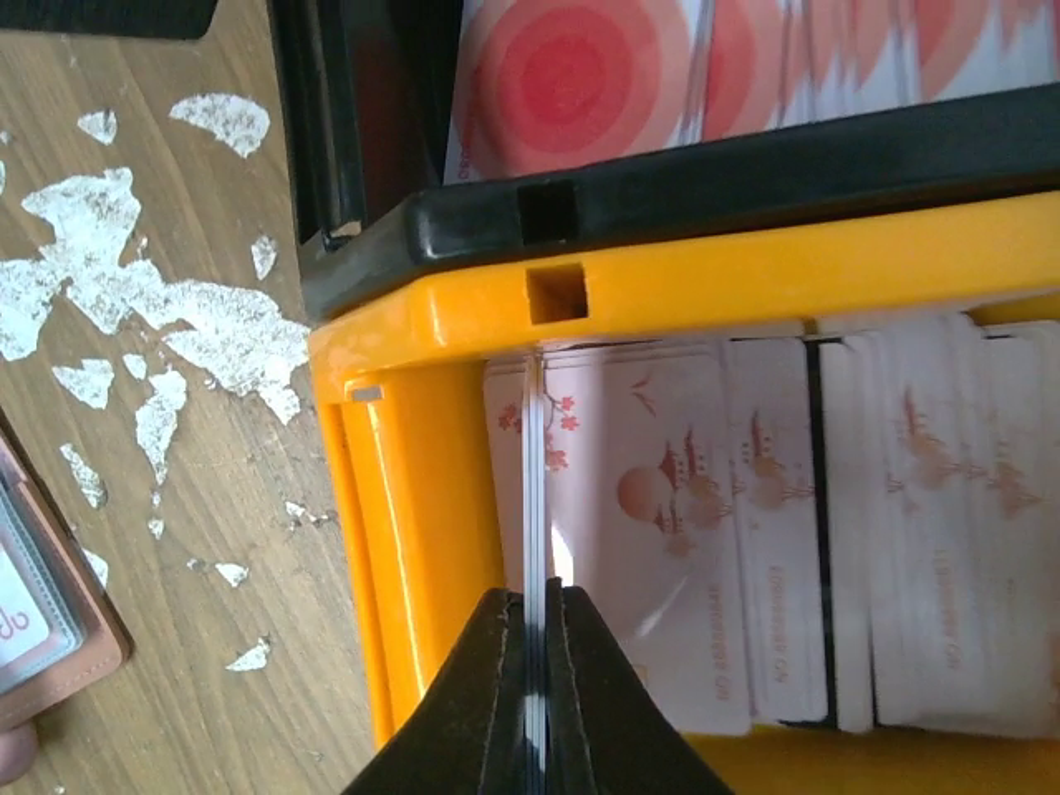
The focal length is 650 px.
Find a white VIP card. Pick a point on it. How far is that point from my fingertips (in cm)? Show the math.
Where the fingertips would meet: pixel (535, 622), depth ≈ 9.6 cm
White VIP card: pixel (767, 368), depth ≈ 13.7 cm
Ahead = object depth − fingertip depth = 13.7 − 9.6 = 4.1 cm
Right of the fingertips ≈ 4.9 cm
Down from the fingertips ≈ -4.0 cm
Straight-line distance = √(ahead² + right² + down²) = √(4.1² + 4.9² + (-4.0)²) = 7.5 cm
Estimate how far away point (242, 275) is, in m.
0.17
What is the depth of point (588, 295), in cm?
7.7
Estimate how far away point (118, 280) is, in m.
0.17
